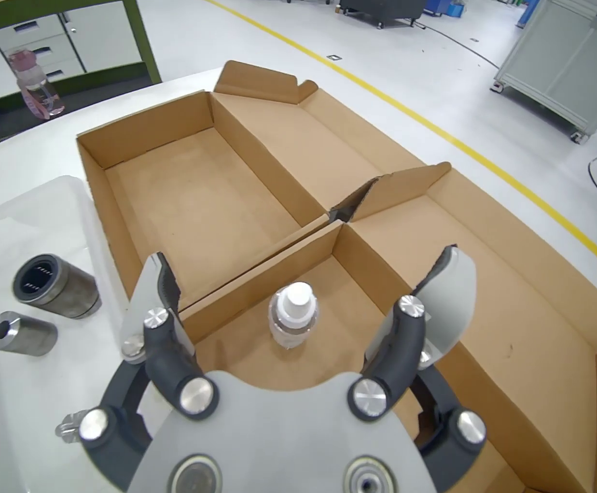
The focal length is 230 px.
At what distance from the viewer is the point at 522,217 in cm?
109.8

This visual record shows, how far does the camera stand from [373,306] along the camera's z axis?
0.275m

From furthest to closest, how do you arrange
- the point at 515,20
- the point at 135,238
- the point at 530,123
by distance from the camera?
1. the point at 515,20
2. the point at 530,123
3. the point at 135,238

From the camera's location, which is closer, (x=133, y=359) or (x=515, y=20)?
(x=133, y=359)

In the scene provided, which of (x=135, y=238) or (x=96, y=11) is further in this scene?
(x=96, y=11)

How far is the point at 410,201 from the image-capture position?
0.328 meters

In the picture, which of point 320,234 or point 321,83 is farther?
point 321,83

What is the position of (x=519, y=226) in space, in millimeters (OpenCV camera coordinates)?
(312, -28, 310)

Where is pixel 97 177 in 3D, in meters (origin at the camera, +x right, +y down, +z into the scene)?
(-0.279, -0.094, 0.296)

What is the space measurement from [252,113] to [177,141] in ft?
0.487

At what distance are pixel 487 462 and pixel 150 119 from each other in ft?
1.989

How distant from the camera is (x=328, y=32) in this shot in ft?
6.976

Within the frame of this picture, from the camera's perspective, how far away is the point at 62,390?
0.708ft

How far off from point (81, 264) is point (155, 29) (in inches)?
118.73

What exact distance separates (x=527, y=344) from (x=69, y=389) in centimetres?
47.7

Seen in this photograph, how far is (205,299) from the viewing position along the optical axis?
0.207 metres

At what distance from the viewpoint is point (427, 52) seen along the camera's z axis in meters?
2.021

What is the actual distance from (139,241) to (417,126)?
1.644 metres

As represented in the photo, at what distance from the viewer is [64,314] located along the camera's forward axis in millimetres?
226

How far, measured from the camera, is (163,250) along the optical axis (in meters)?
0.293

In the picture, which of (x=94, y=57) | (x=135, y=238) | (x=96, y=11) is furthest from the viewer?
(x=94, y=57)

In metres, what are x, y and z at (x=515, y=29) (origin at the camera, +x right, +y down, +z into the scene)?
(3.137, -3.111, 2.782)

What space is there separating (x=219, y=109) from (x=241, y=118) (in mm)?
62
